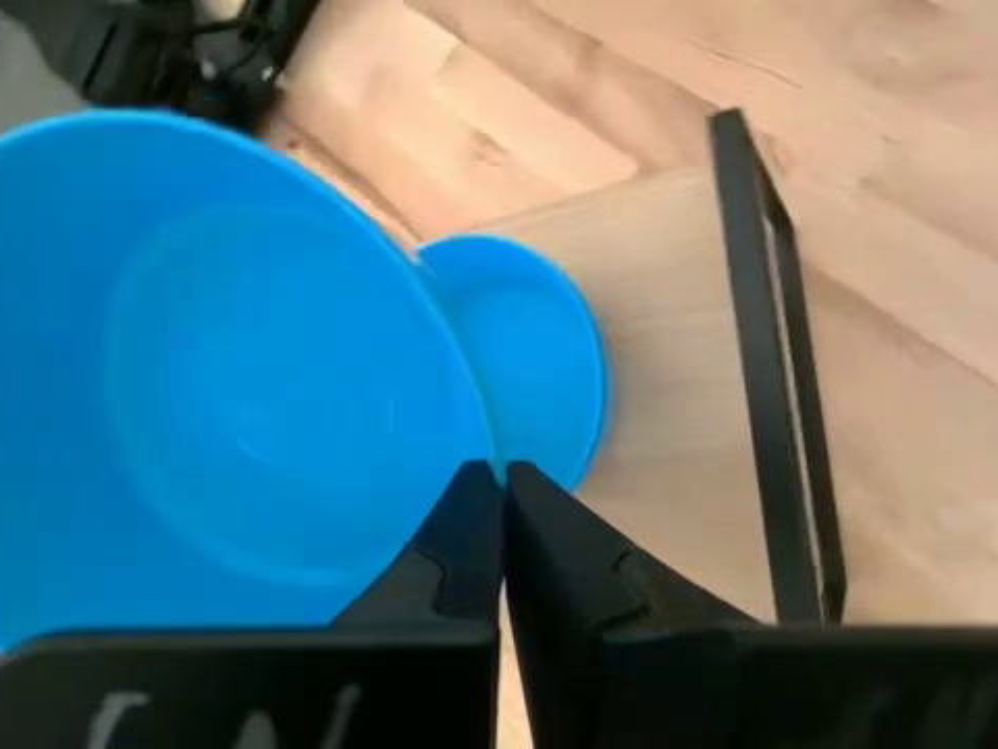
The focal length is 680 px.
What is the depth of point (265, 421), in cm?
15.1
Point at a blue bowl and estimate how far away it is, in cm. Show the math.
Pixel: (516, 311)
Edge pixels: (484, 236), (582, 479)
Size in the image = sqrt((582 - 484)**2 + (479 - 236)**2) = 262 px
Real size ~ 9.9 cm
Distance from the camera = focal length * real size / size in the image = 680 * 9.9 / 262 = 25.7 cm
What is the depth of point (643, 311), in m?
0.273
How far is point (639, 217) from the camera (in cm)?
27.5
